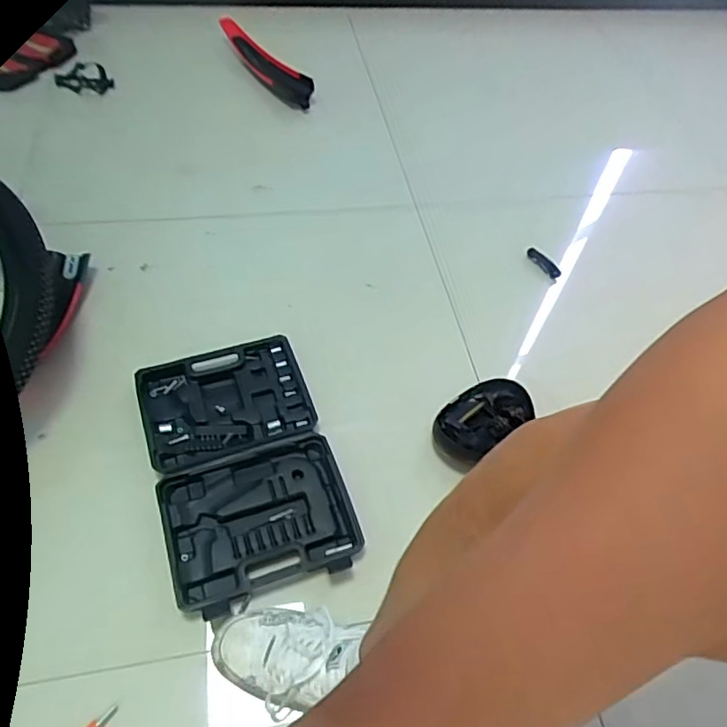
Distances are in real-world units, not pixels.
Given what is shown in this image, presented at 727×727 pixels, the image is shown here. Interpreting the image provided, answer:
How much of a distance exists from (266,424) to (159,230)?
1.493 ft

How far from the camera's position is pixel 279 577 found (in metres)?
0.709

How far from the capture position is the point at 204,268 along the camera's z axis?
1.089 meters

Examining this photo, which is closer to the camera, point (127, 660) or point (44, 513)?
point (127, 660)

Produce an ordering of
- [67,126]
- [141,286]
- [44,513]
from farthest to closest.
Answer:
[67,126] → [141,286] → [44,513]

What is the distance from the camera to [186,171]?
1.610 metres

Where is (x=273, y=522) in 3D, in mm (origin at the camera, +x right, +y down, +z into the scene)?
(-123, 218, 768)

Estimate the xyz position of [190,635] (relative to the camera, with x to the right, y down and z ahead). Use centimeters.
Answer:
(-21.3, 33.5, 68.7)

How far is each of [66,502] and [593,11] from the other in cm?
221.7

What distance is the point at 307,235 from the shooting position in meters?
1.208

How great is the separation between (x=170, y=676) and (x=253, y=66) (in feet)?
4.397

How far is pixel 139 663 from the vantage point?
2.172 ft

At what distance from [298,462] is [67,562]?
32.5 cm

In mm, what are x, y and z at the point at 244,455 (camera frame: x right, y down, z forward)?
(-171, 131, 801)

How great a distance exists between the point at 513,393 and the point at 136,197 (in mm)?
1296

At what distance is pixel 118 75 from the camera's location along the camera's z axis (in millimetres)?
1321

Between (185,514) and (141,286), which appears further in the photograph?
(141,286)

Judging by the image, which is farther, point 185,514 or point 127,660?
point 185,514

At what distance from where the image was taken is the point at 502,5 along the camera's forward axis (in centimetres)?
179.8

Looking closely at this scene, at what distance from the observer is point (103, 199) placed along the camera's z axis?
5.248ft

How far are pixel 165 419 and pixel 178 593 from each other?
10.33 inches

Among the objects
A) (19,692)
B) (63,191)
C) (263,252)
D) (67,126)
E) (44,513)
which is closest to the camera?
(19,692)

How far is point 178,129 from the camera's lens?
4.752 feet
